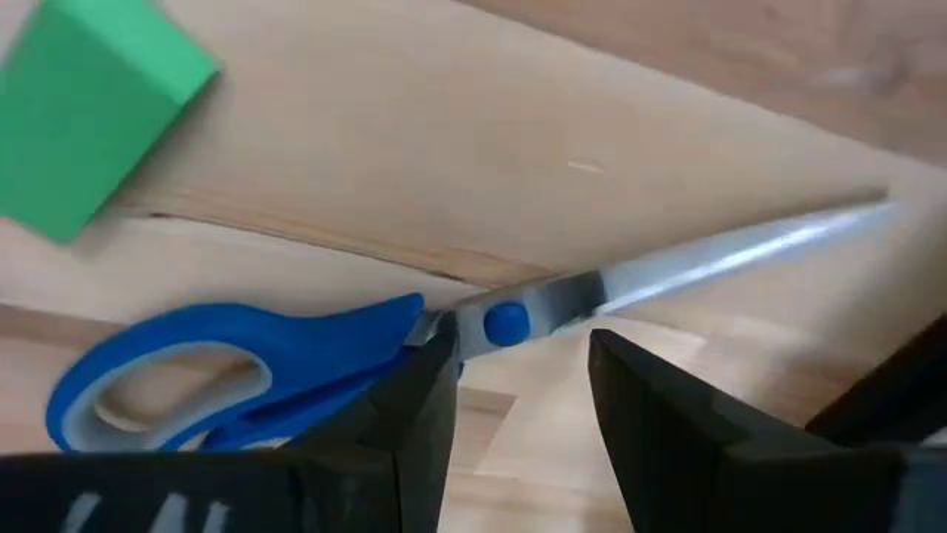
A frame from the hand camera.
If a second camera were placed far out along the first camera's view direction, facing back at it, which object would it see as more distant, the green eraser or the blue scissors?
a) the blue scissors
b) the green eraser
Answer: b
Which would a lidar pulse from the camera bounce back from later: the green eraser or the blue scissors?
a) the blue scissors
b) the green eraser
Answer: a
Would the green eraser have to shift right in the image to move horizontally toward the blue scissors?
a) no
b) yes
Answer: b
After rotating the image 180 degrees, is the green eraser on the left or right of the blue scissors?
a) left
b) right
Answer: b
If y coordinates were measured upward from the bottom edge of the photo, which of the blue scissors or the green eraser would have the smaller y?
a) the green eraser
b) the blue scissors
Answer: b
